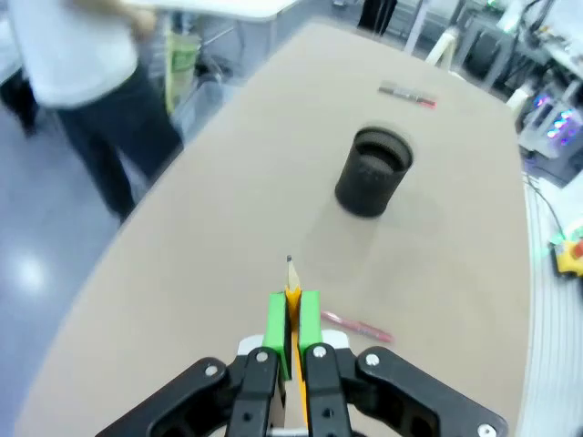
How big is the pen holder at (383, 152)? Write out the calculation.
Real size ≈ 12.5 cm
Opposite edges: (358, 215), (390, 132)
Size in pixels = √((390 - 358)² + (215 - 132)²) = 89 px
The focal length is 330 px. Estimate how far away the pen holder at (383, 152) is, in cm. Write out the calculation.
Distance from the camera = focal length × real size / size in pixels = 330 × 12.5 / 89 = 46.3 cm
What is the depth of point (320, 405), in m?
0.079
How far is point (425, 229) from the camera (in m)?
0.472
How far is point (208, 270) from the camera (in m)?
0.399
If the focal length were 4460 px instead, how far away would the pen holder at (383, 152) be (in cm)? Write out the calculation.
Distance from the camera = focal length × real size / size in pixels = 4460 × 12.5 / 89 = 626.4 cm
